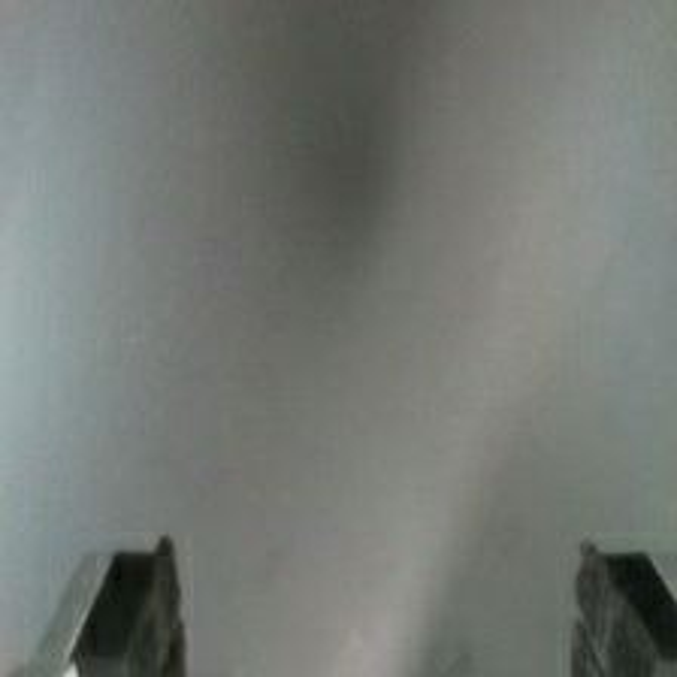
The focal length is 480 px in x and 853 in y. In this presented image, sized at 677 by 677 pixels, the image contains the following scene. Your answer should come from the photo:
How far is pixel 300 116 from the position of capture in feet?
0.387

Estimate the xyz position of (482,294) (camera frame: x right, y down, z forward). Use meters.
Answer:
(0.039, -0.006, 0.134)

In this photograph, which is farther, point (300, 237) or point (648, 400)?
point (648, 400)

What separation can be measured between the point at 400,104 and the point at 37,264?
0.306 ft

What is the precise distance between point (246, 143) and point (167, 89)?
19mm

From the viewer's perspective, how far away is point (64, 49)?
0.109m

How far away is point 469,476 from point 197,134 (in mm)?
96

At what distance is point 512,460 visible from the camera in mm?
148

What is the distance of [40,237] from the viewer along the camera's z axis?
0.118 m

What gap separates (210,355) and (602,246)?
0.363 ft

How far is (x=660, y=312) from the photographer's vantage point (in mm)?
141

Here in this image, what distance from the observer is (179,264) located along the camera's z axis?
0.123m

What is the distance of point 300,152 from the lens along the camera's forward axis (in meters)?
0.120

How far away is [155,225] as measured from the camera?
0.120 m

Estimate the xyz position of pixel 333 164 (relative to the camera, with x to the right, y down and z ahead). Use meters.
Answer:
(-0.002, -0.024, 0.122)

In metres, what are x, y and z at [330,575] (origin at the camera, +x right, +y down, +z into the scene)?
(-0.004, 0.043, 0.150)

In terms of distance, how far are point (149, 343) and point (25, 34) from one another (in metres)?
0.048

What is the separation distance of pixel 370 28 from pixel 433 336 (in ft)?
0.165

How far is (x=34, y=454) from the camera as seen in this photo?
131 millimetres

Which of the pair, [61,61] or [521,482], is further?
[521,482]

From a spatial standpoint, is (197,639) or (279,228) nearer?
(279,228)
